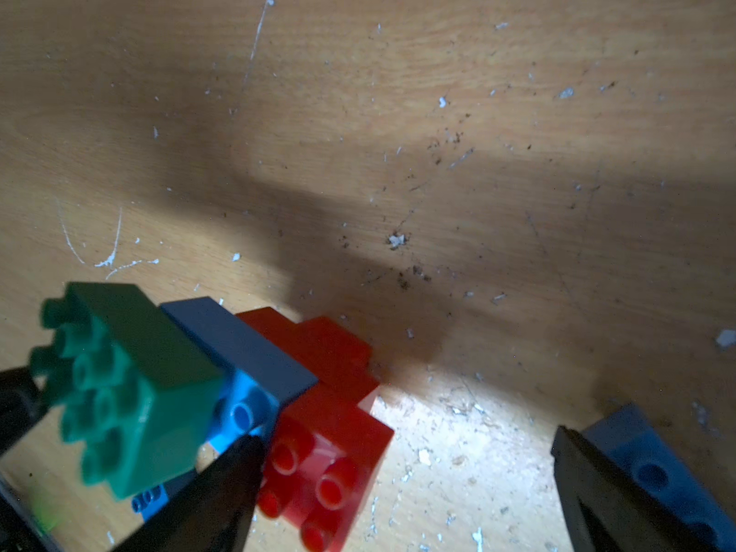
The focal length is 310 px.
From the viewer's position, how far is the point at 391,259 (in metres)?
0.14

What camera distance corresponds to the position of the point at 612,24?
9.5 centimetres

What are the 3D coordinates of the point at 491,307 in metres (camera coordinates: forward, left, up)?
(0.117, -0.049, -0.012)

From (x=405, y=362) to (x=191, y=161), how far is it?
172mm

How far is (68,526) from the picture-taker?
30.0 centimetres

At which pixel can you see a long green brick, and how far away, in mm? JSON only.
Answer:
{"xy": [144, 372], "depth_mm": 85}

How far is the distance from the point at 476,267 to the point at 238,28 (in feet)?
0.58

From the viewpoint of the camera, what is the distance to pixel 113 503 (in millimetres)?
261

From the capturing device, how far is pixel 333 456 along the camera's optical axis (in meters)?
0.08

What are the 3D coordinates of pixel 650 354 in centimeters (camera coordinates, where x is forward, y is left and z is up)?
(9.3, -9.4, -2.4)

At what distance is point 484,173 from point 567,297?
53 mm

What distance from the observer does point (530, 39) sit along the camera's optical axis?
0.352ft

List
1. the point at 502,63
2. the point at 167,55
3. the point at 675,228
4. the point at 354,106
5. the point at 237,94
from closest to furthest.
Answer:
the point at 675,228
the point at 502,63
the point at 354,106
the point at 237,94
the point at 167,55

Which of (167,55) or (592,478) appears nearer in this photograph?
(592,478)

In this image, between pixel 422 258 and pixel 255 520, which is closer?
pixel 422 258

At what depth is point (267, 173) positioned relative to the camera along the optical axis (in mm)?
171

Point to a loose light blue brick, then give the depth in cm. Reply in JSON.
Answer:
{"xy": [661, 474], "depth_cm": 7.3}

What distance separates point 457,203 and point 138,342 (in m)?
0.11

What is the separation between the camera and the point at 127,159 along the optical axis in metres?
0.23
